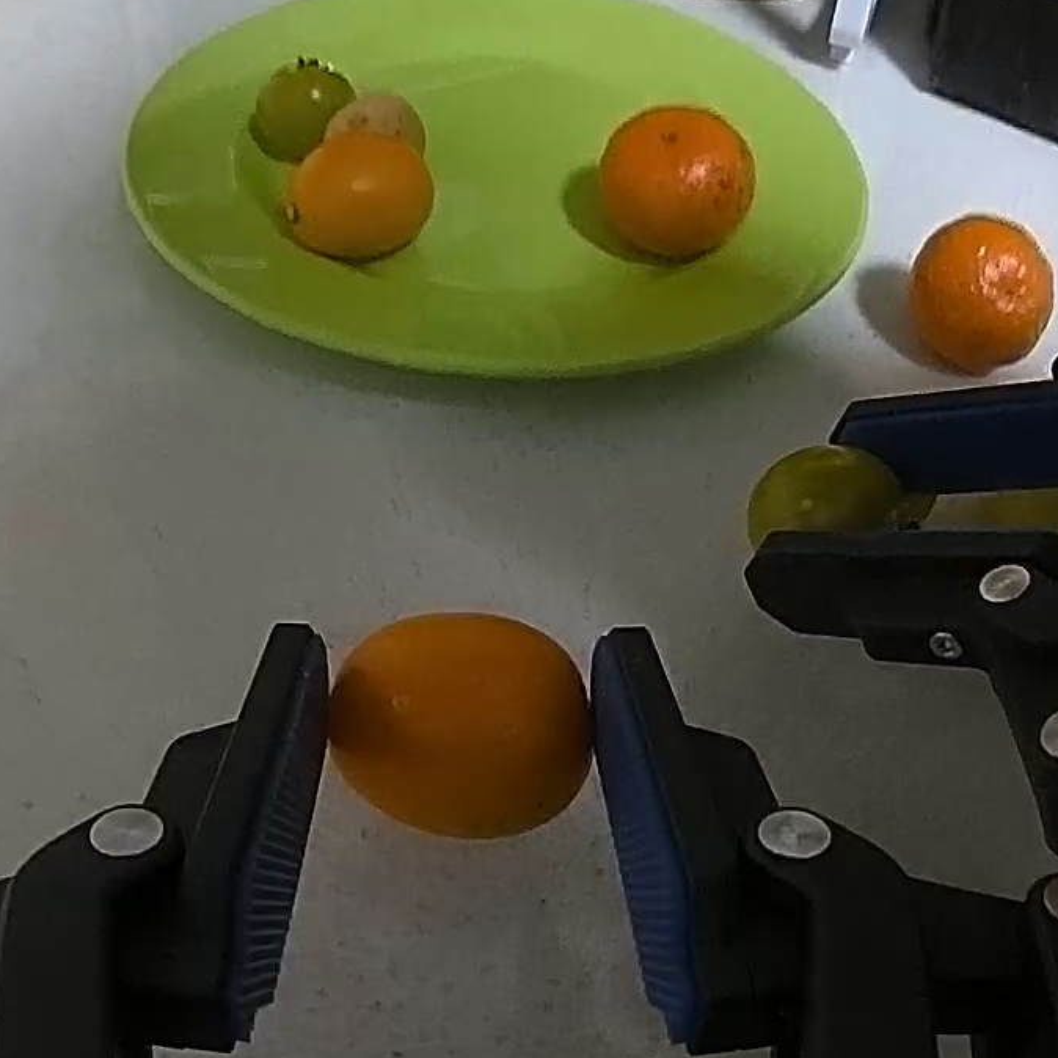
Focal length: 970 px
**Question:** If a banner gradually covered the image from the bottom up, which of the orange at column 456, row 713 or the yellow fruit at column 360, row 195 would be hidden first?
A. the orange B. the yellow fruit
**Answer:** A. the orange

**Question:** If you kept only the pixel columns with index above width / 2, would the yellow fruit at column 360, row 195 still be visible?
A. no B. yes
**Answer:** A. no

**Question:** Scrolling through this picture from its upper end, which of the orange at column 456, row 713 or the yellow fruit at column 360, row 195 do you come across first?
A. the yellow fruit B. the orange
**Answer:** A. the yellow fruit

